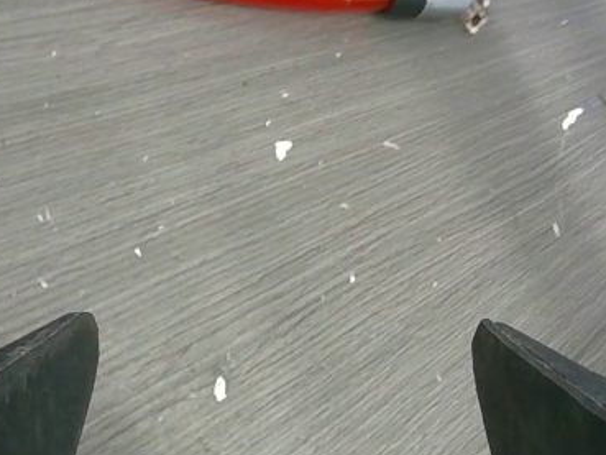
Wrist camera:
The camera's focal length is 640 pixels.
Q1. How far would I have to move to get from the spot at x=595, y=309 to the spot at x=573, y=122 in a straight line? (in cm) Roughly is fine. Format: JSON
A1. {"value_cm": 13}

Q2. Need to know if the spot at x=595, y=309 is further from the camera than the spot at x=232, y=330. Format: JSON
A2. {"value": true}

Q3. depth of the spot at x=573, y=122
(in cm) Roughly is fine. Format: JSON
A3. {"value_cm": 42}

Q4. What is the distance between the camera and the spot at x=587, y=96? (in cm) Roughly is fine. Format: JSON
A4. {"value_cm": 44}

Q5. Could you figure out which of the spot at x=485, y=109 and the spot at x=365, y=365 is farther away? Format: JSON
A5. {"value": "spot at x=485, y=109"}

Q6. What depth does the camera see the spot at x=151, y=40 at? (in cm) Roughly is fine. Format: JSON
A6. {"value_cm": 26}

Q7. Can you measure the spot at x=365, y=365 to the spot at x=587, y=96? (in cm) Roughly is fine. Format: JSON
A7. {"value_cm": 28}

